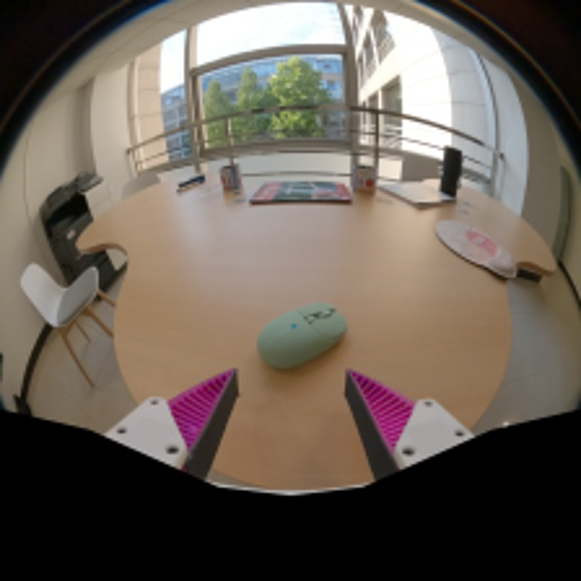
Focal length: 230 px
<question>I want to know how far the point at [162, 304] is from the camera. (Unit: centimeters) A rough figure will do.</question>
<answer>31 centimeters.</answer>
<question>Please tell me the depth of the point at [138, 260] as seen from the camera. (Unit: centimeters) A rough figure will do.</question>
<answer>42 centimeters.</answer>
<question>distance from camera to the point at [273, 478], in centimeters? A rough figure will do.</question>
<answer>14 centimeters.</answer>
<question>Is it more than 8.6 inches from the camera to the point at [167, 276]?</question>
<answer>Yes.</answer>
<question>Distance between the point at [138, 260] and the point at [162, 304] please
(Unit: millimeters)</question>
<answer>197 millimeters.</answer>
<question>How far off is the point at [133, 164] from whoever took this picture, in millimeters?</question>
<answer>1873 millimeters.</answer>
